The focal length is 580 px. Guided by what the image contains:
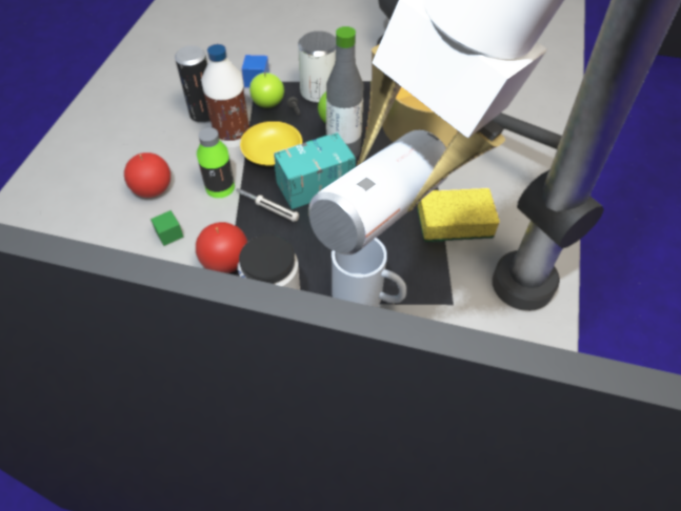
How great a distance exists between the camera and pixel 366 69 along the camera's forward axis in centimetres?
117.6

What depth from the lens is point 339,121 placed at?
3.120 ft

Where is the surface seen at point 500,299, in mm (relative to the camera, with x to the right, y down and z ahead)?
(232, 63, 848)

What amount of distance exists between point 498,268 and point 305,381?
1.718 ft

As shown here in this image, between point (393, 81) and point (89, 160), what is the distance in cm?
78.1

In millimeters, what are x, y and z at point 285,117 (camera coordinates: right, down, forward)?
(-103, -260, 1089)

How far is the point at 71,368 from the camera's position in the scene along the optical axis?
501 millimetres

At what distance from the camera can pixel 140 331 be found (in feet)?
1.299

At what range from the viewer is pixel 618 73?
53.0 cm

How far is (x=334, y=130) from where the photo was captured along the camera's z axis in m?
0.972

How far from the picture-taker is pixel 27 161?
101.6 cm

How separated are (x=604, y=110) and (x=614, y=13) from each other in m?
0.096

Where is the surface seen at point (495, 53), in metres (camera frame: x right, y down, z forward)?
(0.088, -0.115, 0.334)

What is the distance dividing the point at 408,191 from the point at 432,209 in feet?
1.498

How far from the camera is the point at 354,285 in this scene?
2.538ft

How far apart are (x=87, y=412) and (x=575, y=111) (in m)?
0.593

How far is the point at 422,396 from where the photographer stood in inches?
14.28

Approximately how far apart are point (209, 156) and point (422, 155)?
1.665 feet
